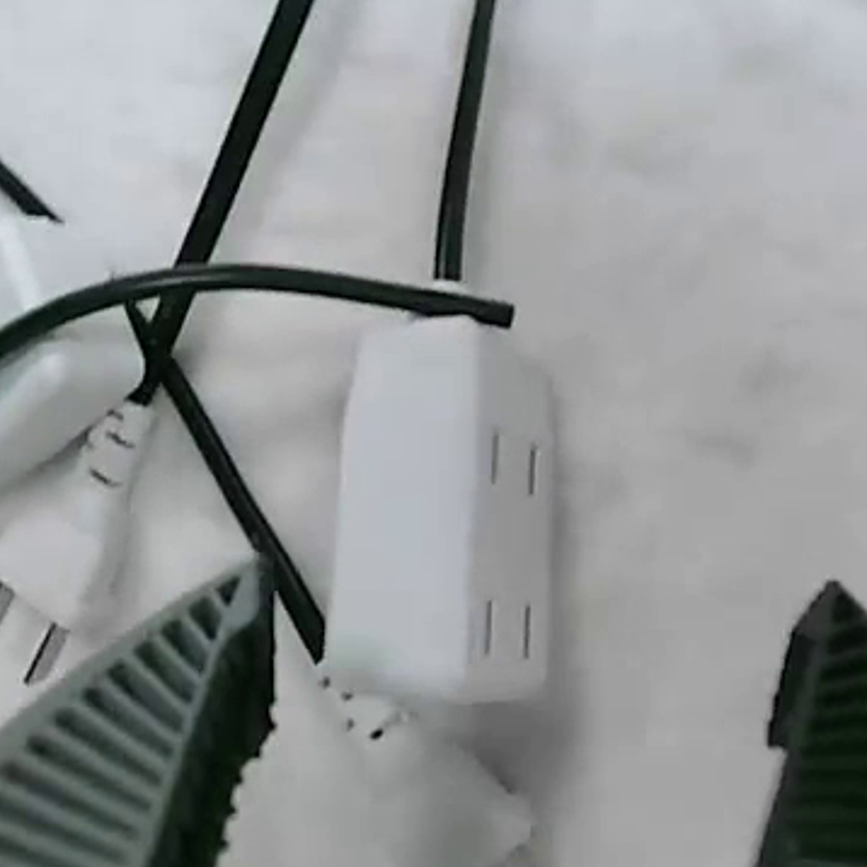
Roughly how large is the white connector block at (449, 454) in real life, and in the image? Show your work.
Real size ≈ 5.4 cm
Endpoints: (433, 701), (458, 317)
Size in the image = sqrt((458 - 433)^2 + (701 - 317)^2) = 385 px
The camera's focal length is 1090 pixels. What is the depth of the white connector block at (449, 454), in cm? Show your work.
Depth = focal length * real size / size in the image = 1090 * 5.4 / 385 = 15.3 cm
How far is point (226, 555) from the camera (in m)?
0.20
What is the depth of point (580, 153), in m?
0.17
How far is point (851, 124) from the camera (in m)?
0.16
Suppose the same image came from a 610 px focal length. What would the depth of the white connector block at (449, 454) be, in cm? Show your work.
Depth = focal length * real size / size in the image = 610 * 5.4 / 385 = 8.6 cm
